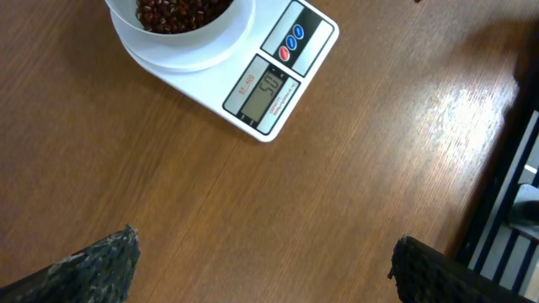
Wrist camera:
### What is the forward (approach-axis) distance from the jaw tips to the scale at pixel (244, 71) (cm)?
21.5 cm

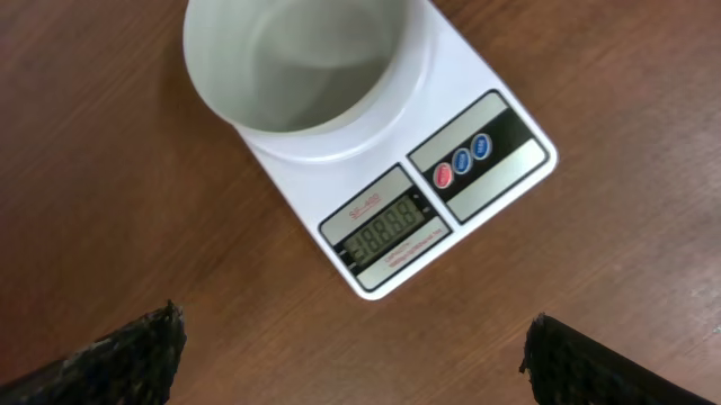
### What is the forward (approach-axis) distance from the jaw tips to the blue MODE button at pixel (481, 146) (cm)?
14.4 cm

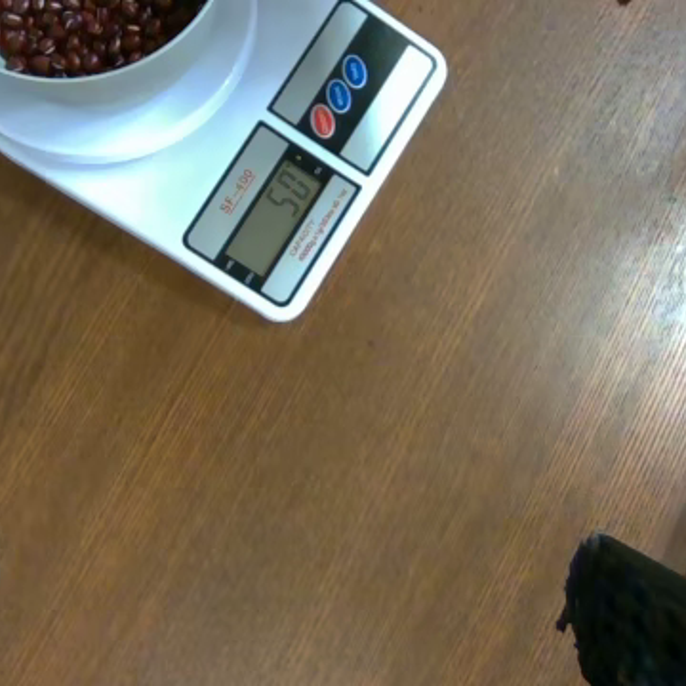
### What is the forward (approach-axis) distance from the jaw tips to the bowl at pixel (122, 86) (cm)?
17.7 cm

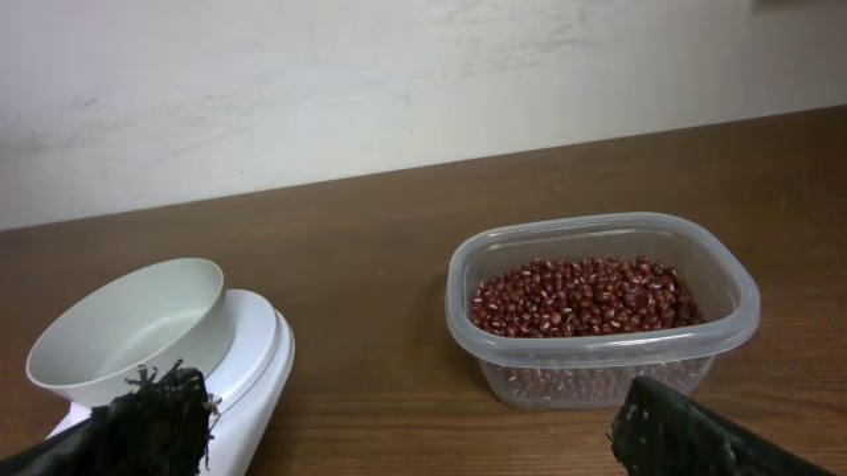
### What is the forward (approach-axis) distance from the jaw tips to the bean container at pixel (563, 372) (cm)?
10.5 cm

